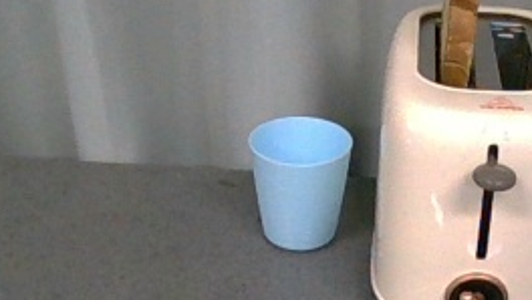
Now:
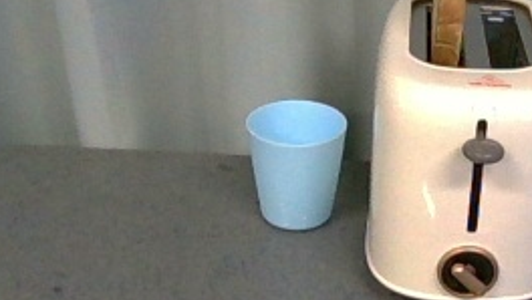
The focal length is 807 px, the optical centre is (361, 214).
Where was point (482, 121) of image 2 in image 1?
[493, 146]
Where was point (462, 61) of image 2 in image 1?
[472, 81]
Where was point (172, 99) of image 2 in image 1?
[173, 112]
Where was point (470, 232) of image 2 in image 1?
[479, 259]
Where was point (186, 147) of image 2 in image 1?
[187, 161]
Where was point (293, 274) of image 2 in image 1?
[295, 297]
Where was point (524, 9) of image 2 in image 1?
out of view
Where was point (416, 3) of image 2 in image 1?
[424, 18]
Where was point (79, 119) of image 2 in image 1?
[78, 131]
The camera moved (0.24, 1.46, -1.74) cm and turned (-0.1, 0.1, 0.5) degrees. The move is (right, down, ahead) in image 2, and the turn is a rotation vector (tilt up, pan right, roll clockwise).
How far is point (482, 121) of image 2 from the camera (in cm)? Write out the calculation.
Match in image 1: (493, 146)
Lens distortion: small
Corrected for the turn = (493, 146) rotated by (0.1, -0.1, -0.5) degrees = (491, 143)
Parallax in y = 143 - 121 = 22 px
Pixels from centre = 143 - 214 = -71 px
Depth = (focal length × move down - pixels from centre × move ahead) / parallax = (807 × 1.46 - (-71) × (-1.74)) / 22 = (1178.22 - 123.54) / 22 = 1054.68 / 22 = 47.9 cm
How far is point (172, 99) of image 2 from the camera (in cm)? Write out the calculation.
Match in image 1: (173, 112)
Lens distortion: small
Corrected for the turn = (173, 112) rotated by (0.1, -0.1, -0.5) degrees = (171, 112)
Parallax in y = 112 - 99 = 13 px
Pixels from centre = 112 - 214 = -102 px
Depth = (focal length × move down - pixels from centre × move ahead) / parallax = (807 × 1.46 - (-102) × (-1.74)) / 13 = (1178.22 - 177.48) / 13 = 1000.74 / 13 = 77.0 cm
